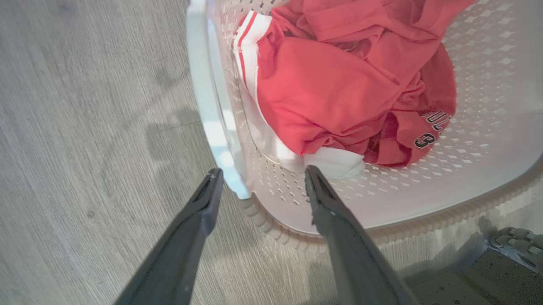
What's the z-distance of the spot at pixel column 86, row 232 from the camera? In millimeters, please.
Roughly 282 mm.
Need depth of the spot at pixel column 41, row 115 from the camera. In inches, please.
Its depth is about 9.7 in.
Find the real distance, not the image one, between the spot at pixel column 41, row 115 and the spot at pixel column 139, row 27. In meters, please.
The distance is about 0.167 m.
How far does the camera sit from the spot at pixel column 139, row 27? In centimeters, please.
It's about 24.1 cm away.
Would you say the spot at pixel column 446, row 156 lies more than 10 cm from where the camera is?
yes
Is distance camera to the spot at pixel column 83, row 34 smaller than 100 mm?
no
